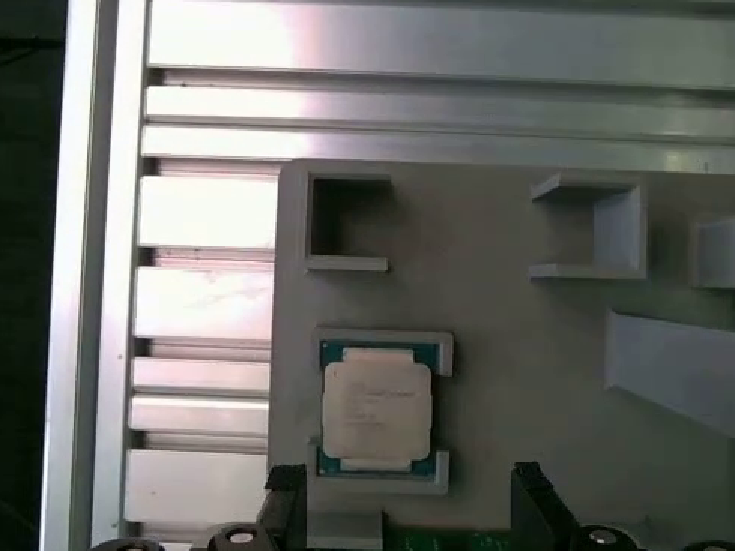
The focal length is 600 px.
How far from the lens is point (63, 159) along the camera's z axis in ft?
0.852

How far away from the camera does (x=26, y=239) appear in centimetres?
111.9

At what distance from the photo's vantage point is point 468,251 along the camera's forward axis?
0.252m

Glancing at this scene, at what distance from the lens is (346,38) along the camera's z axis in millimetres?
259

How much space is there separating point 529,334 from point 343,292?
80mm

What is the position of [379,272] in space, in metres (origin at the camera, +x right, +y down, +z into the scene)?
(0.005, -0.001, 0.252)

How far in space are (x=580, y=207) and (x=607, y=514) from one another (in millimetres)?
130

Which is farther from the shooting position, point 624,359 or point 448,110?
point 448,110

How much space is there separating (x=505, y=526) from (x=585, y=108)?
183 mm

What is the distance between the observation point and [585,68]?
0.258 m

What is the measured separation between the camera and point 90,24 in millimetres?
259

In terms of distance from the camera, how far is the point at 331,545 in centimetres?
23.0

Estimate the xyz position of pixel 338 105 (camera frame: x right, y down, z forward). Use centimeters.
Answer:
(-1.2, -7.5, 26.0)

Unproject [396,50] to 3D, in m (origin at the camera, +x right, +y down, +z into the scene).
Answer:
(0.013, -0.099, 0.259)

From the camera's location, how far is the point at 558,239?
0.252 meters

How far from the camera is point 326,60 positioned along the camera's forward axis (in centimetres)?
25.9

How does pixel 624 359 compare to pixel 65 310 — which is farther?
pixel 65 310

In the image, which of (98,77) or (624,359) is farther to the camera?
(98,77)

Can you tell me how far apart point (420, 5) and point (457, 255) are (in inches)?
4.50

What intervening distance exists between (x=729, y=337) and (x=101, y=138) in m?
0.252

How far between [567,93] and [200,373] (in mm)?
202
